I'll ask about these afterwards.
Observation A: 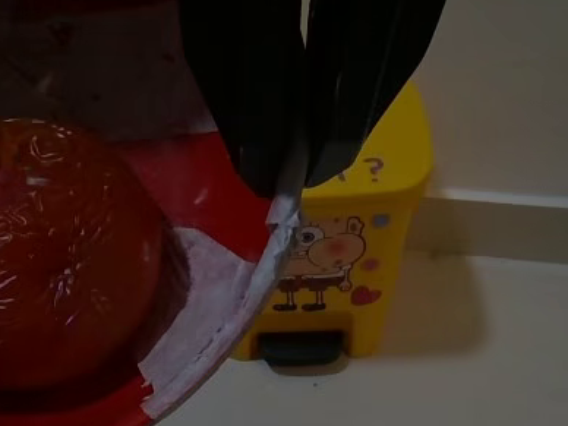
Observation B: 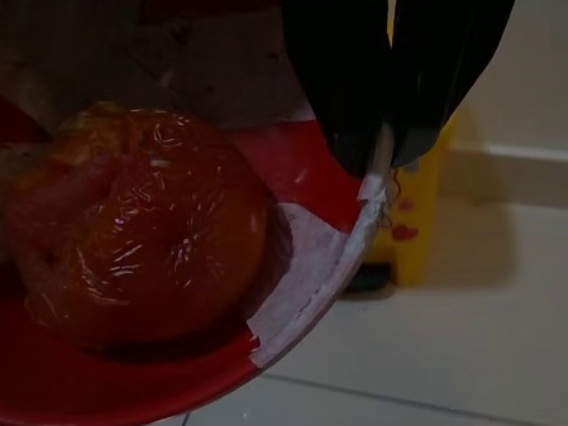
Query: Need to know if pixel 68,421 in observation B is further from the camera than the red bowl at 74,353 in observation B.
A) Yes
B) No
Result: B
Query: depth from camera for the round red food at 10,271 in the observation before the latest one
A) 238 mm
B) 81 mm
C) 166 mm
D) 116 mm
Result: D
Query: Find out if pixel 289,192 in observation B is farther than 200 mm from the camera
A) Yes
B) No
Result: B
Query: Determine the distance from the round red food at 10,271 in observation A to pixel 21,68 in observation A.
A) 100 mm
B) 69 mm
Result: B
